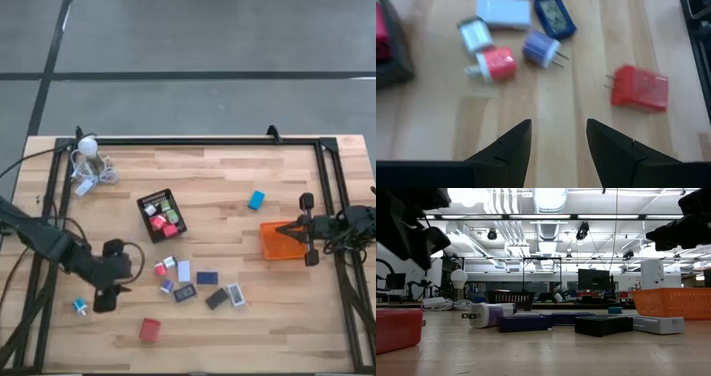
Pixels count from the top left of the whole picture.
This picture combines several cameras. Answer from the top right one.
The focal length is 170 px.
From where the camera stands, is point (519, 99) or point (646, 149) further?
point (519, 99)

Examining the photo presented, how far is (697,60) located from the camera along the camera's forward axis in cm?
24.1

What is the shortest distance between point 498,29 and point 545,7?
65mm

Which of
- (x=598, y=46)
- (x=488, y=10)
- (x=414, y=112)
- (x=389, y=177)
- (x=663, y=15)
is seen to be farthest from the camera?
(x=663, y=15)

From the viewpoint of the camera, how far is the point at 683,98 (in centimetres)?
22.5

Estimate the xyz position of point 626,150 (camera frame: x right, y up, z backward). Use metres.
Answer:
(0.031, -0.021, -0.065)

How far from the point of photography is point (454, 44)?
0.196 metres

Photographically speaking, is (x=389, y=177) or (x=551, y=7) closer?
(x=389, y=177)

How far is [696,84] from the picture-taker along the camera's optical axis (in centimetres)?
23.4

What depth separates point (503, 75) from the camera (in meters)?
0.175

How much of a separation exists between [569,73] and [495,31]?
4.11 inches

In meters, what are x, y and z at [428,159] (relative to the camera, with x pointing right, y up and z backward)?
(-0.114, -0.063, -0.165)

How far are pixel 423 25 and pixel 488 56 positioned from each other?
0.101m

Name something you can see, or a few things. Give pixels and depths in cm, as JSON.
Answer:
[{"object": "red plug block", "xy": [639, 88], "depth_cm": 18.8}]

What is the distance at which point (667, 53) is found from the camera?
0.783 ft

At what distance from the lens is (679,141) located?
20.9cm

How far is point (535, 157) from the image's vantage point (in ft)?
0.590

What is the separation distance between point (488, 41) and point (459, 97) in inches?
2.69
